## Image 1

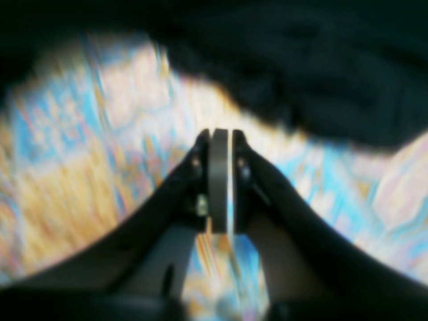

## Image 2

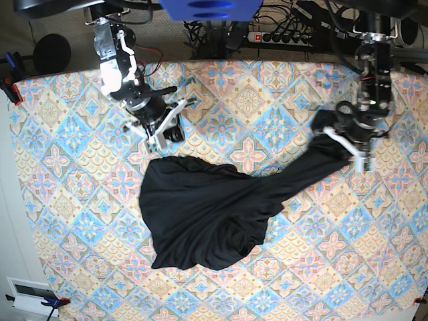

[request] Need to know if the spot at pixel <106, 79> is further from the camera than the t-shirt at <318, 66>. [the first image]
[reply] yes
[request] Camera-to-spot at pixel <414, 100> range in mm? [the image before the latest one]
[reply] About 156mm from the camera.
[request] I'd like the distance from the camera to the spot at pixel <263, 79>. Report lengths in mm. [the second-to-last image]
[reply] Depth: 180mm.
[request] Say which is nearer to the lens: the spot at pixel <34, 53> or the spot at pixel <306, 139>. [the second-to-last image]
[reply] Looks like the spot at pixel <306, 139>.
